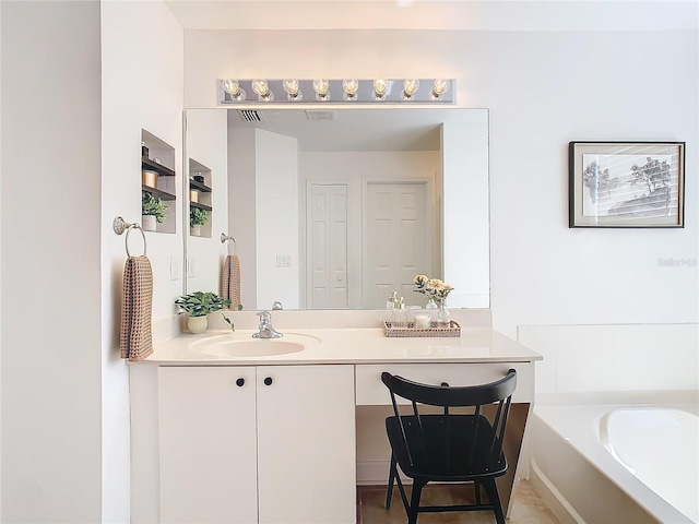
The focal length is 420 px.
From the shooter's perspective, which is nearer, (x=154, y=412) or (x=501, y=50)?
(x=154, y=412)

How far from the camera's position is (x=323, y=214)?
205cm

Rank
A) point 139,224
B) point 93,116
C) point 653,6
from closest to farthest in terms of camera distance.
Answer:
point 93,116 → point 139,224 → point 653,6

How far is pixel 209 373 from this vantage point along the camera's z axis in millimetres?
1518

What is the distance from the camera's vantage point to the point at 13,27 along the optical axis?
1358 mm

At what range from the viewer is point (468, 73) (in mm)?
2078

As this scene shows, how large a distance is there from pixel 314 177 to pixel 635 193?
63.1 inches

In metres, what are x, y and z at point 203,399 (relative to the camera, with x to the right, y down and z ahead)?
(-0.53, 0.49, 1.52)

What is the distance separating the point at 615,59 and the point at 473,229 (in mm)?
1106

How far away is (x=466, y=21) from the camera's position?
6.53ft

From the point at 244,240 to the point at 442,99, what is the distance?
1.20 meters

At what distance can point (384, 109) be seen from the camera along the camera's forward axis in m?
2.05

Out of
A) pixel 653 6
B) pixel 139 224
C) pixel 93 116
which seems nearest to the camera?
pixel 93 116

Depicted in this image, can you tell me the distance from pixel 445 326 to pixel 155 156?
152cm

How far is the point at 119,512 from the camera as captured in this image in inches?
58.4

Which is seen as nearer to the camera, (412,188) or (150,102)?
(150,102)

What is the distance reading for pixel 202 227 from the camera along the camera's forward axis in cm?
207

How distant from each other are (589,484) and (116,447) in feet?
5.65

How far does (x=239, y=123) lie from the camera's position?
2064 millimetres

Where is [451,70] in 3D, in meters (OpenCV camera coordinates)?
(0.50, -0.94, 2.08)

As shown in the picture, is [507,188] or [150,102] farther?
[507,188]

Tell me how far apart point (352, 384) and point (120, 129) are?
1.22 m

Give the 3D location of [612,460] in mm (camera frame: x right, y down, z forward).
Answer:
(976, 737, 1568)
